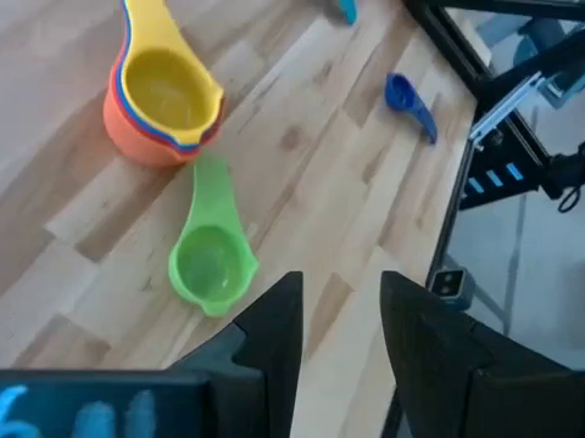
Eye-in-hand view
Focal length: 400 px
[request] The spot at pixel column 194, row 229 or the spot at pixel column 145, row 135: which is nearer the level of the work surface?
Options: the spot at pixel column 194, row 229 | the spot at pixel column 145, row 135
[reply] the spot at pixel column 194, row 229
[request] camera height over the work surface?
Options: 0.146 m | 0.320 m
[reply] 0.320 m
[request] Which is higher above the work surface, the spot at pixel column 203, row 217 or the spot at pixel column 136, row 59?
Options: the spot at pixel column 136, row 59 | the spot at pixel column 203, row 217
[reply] the spot at pixel column 136, row 59
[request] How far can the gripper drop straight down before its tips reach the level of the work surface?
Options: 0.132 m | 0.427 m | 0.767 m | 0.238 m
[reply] 0.238 m
